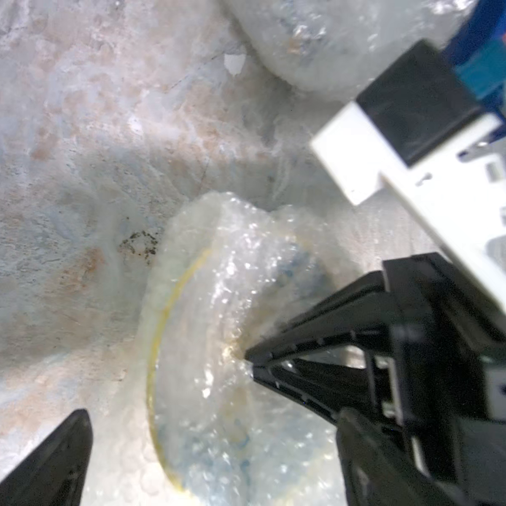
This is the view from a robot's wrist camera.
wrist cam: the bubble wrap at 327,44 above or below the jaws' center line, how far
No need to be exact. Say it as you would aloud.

up by four inches

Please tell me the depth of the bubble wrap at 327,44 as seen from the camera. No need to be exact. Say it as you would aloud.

six inches

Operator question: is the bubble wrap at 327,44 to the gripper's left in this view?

no

